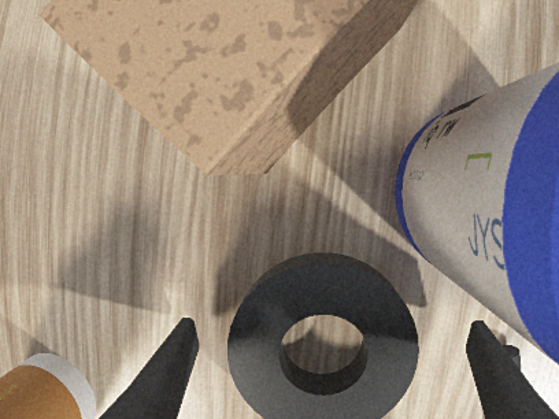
The spot at pixel <4, 327> — depth (inches)? Answer in a sentence.
From the lens, the spot at pixel <4, 327> is about 7.2 in away.
Estimate depth: the spot at pixel <39, 248>. Measure in inches. Answer in a sentence.
From where the picture was taken, the spot at pixel <39, 248> is about 7.0 in away.
I want to know how far the spot at pixel <225, 186> is from the spot at pixel <71, 60>. Measure in inches. Answer in a sentence.
Taking depth into account, the spot at pixel <225, 186> and the spot at pixel <71, 60> are 3.4 in apart.
How far is the spot at pixel <4, 327> to the spot at pixel <103, 327> (inches)? Answer in a sentence.
distance from the spot at pixel <4, 327> to the spot at pixel <103, 327> is roughly 2.3 in
please estimate depth for the spot at pixel <71, 60>
Measure in inches. Answer in a sentence.
The distance from the camera to the spot at pixel <71, 60> comes out to 6.7 in.
I'd like the distance from the camera to the spot at pixel <315, 227>. Measure in inches. Answer in a sentence.
Measured from the camera, the spot at pixel <315, 227> is 6.7 in away.
